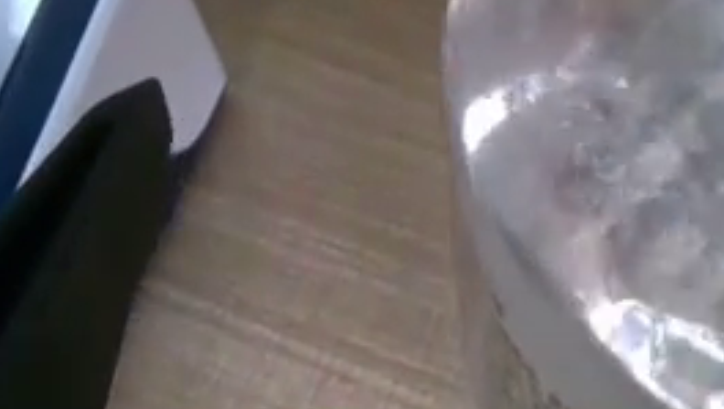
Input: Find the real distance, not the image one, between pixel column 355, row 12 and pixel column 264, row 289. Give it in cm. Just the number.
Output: 8.2
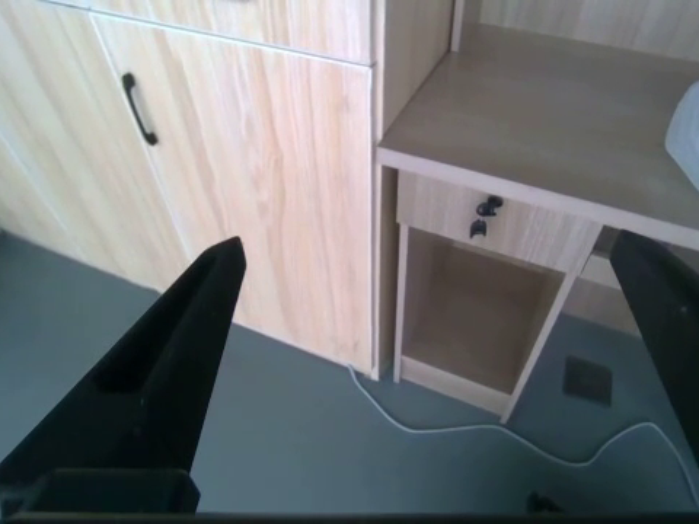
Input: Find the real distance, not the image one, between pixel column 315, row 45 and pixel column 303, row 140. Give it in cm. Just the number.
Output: 12.5
